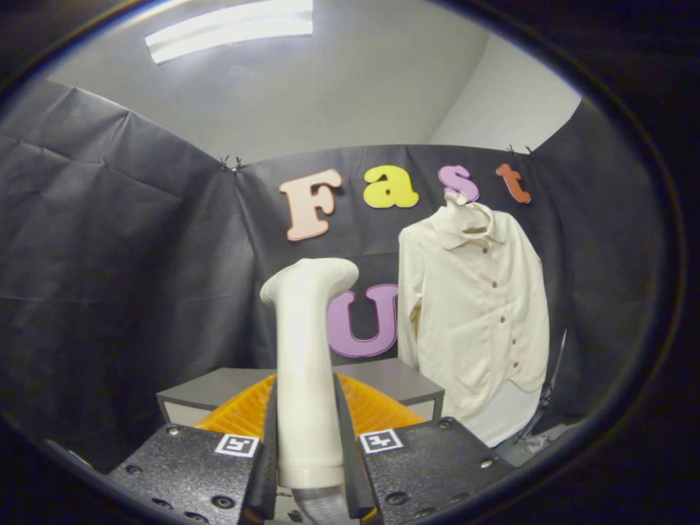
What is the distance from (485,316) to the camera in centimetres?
48.8

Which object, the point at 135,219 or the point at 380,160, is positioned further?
the point at 380,160

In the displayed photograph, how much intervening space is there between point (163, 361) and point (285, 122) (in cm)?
233.1

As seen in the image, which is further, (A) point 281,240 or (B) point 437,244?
(A) point 281,240

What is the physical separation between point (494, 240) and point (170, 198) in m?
0.927

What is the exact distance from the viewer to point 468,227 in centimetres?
57.0

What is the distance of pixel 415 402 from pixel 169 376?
24.02 inches

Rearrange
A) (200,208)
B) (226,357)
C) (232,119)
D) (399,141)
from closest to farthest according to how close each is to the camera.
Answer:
(226,357) < (200,208) < (232,119) < (399,141)

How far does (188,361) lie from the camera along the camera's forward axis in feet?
1.654

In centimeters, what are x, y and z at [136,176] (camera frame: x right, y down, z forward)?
(-54.3, -27.8, 40.0)

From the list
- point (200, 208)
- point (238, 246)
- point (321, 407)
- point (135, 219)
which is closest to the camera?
point (321, 407)

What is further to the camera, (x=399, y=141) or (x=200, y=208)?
(x=399, y=141)

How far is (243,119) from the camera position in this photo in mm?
1649

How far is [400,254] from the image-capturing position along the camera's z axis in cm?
59.4

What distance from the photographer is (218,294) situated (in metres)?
0.669

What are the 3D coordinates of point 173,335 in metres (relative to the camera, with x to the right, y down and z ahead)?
(-0.475, 0.228, 0.492)

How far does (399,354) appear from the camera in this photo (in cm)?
57.4

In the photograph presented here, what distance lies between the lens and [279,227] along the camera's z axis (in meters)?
0.922

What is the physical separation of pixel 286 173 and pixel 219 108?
144.3cm

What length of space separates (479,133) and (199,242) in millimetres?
2338

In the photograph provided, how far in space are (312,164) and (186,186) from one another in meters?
0.589

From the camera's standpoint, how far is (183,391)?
320mm

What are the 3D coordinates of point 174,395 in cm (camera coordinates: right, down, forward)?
(-31.1, 28.6, 28.4)
